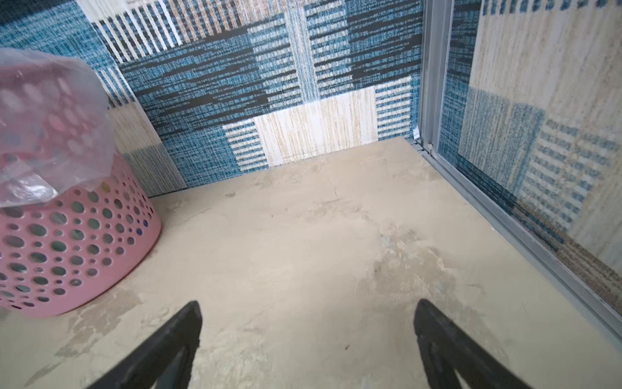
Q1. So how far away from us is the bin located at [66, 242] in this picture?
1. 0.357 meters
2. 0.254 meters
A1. 2

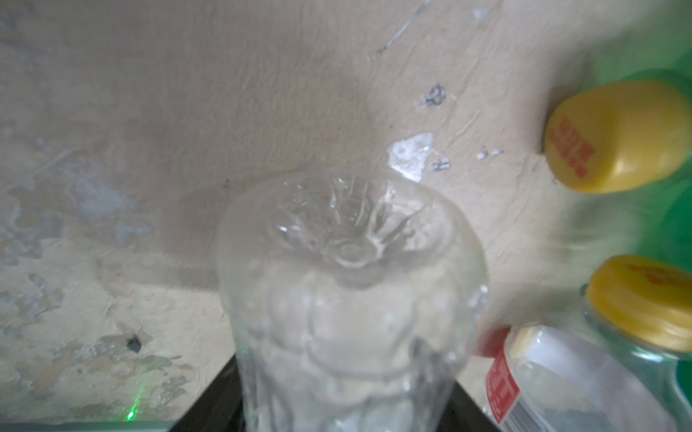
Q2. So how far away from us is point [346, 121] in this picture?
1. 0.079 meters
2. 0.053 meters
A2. 1

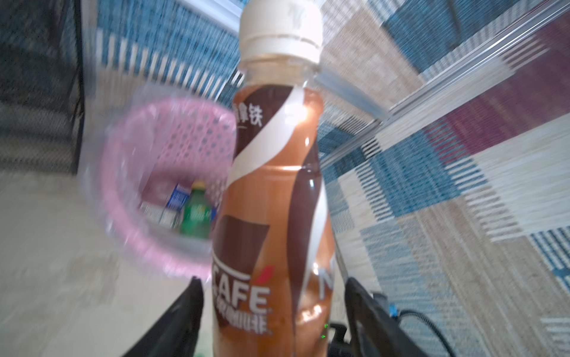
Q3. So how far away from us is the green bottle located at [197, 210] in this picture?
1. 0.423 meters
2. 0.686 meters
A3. 1

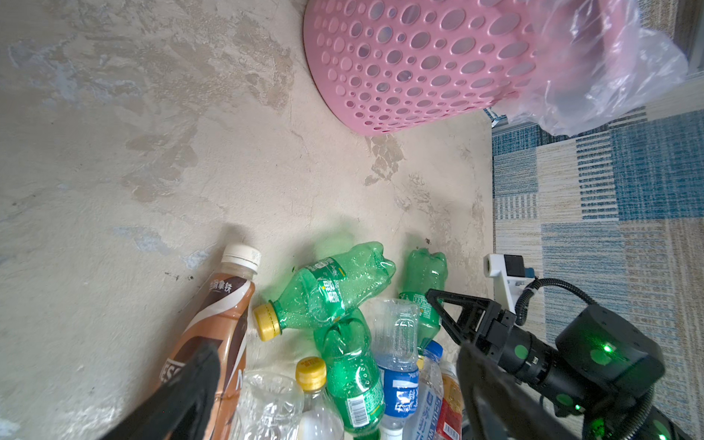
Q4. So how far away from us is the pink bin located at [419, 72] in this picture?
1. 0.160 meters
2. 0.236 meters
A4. 2

